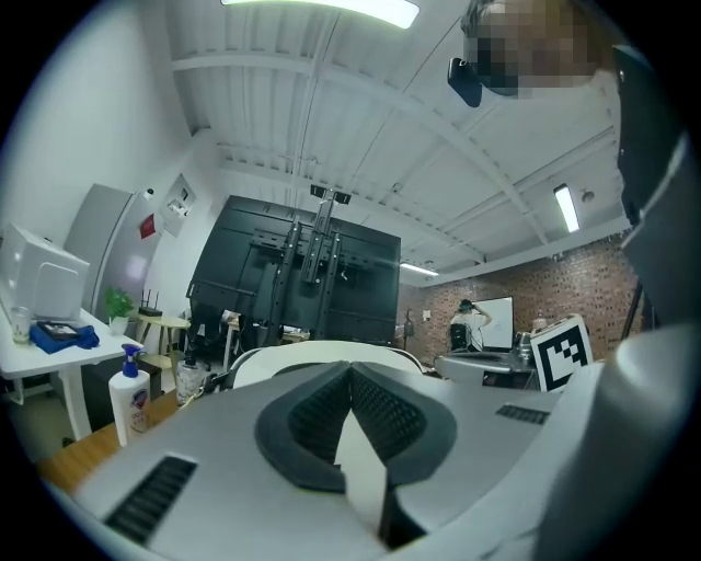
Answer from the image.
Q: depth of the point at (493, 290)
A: 316 cm
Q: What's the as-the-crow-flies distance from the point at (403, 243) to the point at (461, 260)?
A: 181 cm
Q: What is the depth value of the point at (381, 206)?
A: 263 cm
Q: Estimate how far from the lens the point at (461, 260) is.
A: 402 cm
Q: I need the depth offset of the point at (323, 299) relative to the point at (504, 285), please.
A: -218 cm
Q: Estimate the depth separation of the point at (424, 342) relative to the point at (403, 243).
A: 93 cm
